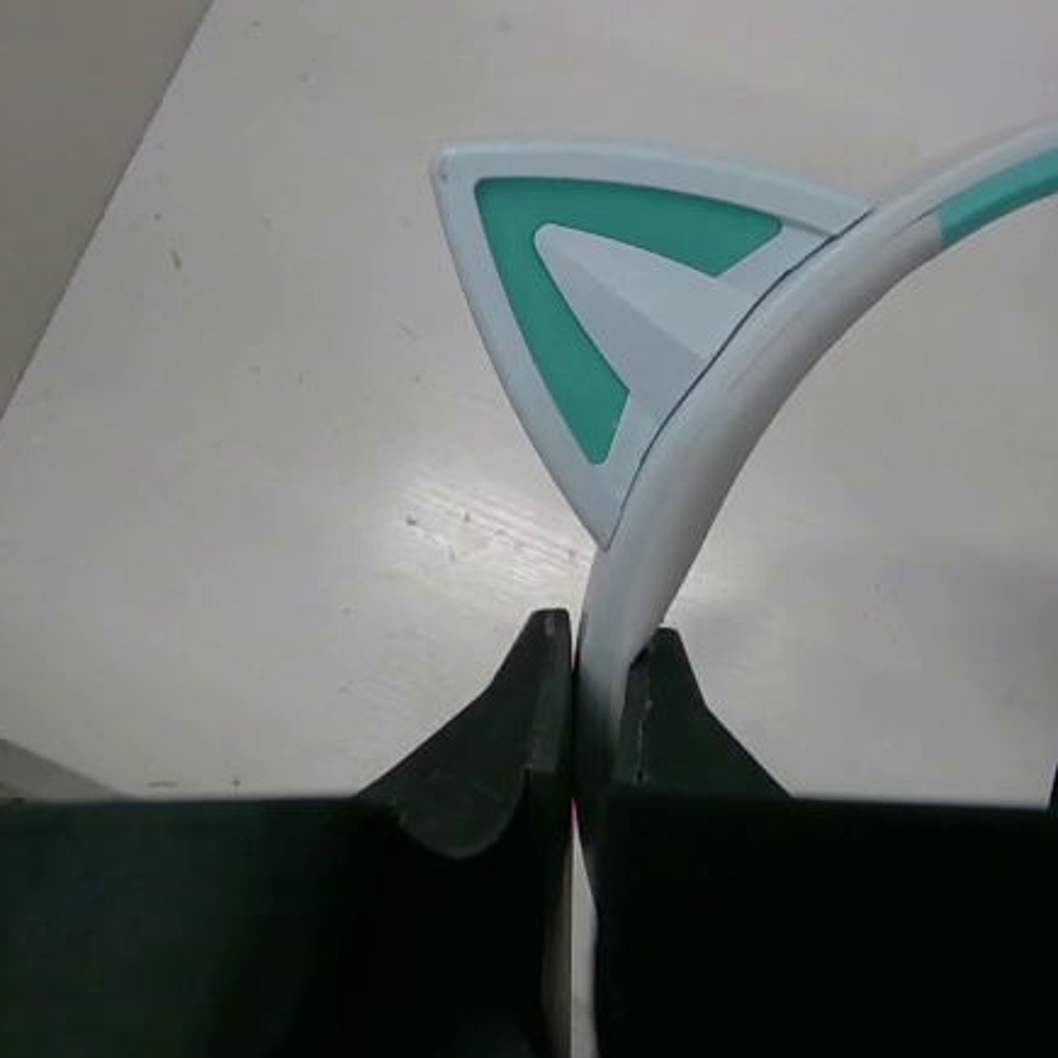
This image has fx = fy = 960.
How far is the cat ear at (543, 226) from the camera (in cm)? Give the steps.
Real size ≈ 4.2 cm
Endpoints: (447, 151), (711, 357)
Size in the image = √((711 − 447)² + (357 − 151)²) = 335 px
Depth = focal length × real size / size in the image = 960 × 4.2 / 335 = 12.0 cm
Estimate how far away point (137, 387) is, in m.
0.460
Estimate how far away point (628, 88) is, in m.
0.470
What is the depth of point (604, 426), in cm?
12.3
